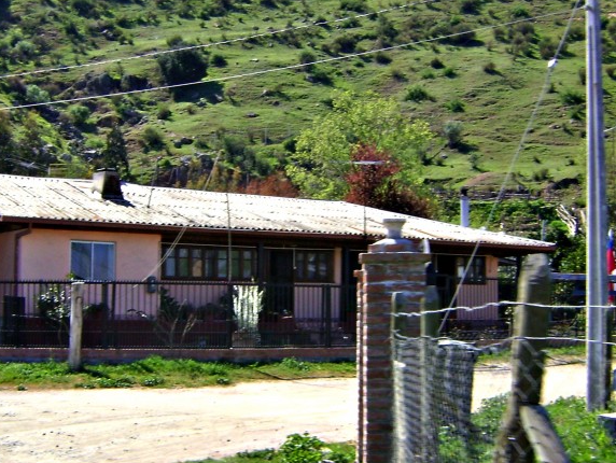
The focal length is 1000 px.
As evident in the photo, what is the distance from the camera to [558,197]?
50806 millimetres

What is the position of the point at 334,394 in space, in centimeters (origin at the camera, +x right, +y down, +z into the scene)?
(48, 299, 1819)

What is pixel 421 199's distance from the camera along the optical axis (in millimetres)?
44834

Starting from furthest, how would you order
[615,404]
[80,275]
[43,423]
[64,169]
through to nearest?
1. [64,169]
2. [80,275]
3. [43,423]
4. [615,404]

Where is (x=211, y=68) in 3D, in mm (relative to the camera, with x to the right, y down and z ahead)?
(-6161, -10383, 64529)

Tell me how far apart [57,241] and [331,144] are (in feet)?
90.6

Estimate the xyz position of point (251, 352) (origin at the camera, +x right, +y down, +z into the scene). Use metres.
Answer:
(-1.32, 2.82, 23.15)

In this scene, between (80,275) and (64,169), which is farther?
(64,169)

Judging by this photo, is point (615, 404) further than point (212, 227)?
No

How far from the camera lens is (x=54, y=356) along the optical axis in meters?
21.2

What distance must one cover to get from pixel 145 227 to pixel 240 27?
49116mm

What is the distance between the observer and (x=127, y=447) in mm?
11829

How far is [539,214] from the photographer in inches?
1839

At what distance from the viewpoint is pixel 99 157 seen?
187ft

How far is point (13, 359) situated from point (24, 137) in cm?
3448

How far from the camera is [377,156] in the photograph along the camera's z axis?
48610mm

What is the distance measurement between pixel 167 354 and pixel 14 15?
65017 mm

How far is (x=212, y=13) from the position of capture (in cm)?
7853

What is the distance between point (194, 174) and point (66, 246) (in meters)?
27.6

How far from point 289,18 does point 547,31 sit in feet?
61.2

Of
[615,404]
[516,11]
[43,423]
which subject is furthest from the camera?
[516,11]

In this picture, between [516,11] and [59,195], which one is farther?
[516,11]

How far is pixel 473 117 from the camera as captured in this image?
203 ft
